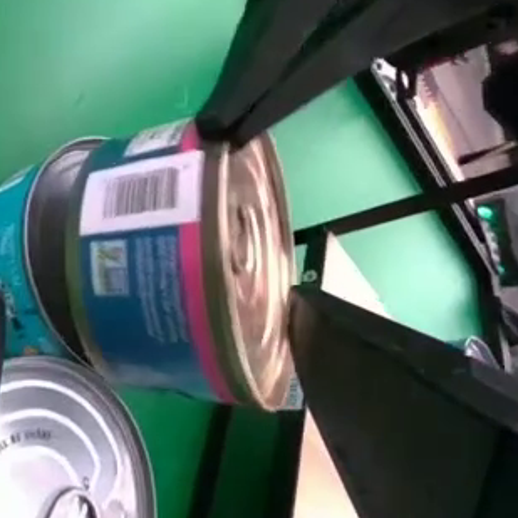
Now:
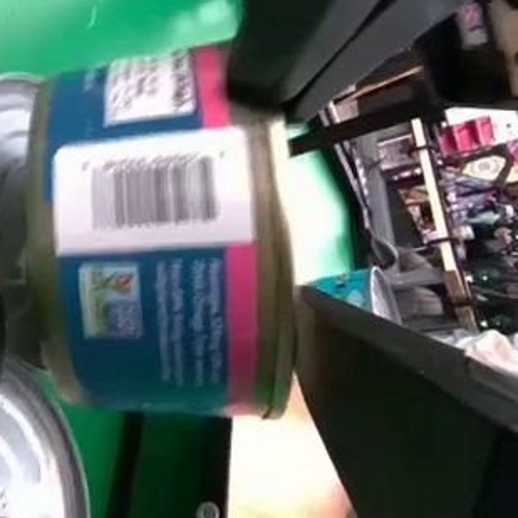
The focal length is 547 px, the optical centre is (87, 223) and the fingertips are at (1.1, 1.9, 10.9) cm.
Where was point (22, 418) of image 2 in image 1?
[98, 415]
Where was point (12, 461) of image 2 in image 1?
[92, 449]
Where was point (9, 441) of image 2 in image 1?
[87, 432]
